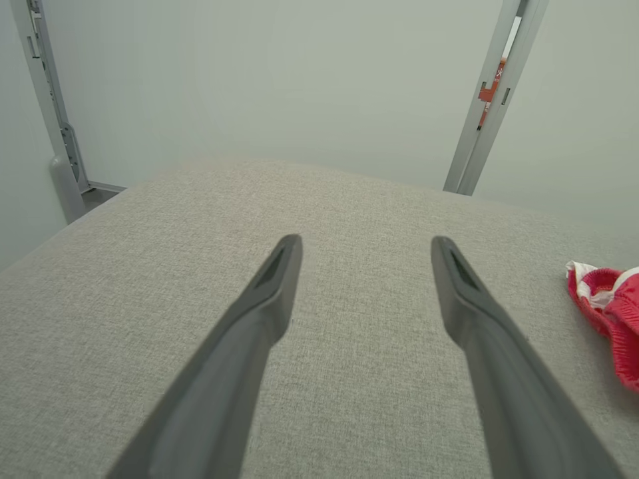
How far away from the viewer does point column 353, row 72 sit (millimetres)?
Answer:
677 millimetres.
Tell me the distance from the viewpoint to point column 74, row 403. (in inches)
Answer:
7.6 inches.
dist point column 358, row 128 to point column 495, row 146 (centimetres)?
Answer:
31.7 centimetres.
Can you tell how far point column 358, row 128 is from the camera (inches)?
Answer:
29.0 inches.
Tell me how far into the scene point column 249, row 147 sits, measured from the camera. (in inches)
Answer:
32.1 inches.
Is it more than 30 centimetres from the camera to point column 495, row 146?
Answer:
Yep.
